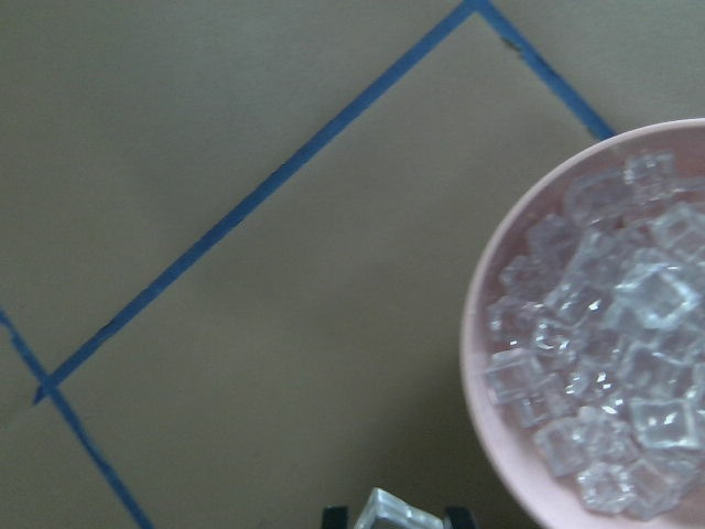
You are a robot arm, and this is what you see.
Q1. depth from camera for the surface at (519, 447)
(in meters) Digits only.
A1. 0.261

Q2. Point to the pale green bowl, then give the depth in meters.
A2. pale green bowl not found

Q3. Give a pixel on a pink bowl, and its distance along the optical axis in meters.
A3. (477, 330), 0.247 m

